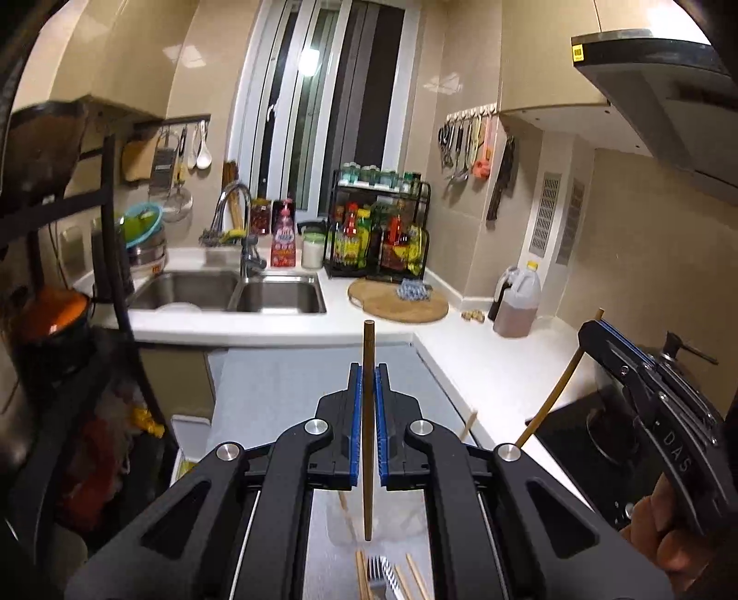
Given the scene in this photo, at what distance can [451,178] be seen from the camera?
0.961 metres

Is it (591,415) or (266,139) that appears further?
(266,139)

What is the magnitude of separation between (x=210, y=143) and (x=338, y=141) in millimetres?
559

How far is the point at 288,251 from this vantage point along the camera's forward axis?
3.611ft

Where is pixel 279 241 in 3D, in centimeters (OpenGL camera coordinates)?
(-36.0, 23.2, -107.1)

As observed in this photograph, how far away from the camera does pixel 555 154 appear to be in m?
0.704

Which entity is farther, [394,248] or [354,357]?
[394,248]

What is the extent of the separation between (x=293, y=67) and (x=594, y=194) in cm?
131.8

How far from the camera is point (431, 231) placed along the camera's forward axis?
1.118 m

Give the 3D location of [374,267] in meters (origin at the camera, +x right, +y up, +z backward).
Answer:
(0.018, 0.135, -1.161)

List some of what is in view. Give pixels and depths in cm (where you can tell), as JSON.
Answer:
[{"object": "fork", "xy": [376, 581]}, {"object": "grey counter mat", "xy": [277, 393], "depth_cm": 55.3}, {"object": "dark brown chopstick", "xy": [368, 342]}, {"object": "round wooden board", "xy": [397, 303], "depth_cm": 90.7}, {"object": "bottle rack", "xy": [378, 236], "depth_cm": 114.3}, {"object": "oil jug", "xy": [517, 300], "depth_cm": 77.7}]

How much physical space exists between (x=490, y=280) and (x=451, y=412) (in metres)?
0.533

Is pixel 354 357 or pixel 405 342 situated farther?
pixel 405 342

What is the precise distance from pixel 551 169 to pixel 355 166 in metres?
0.710

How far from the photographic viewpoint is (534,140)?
0.734 metres

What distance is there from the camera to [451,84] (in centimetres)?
90.0

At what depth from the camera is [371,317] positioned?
0.828 m

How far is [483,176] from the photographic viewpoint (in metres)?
0.771
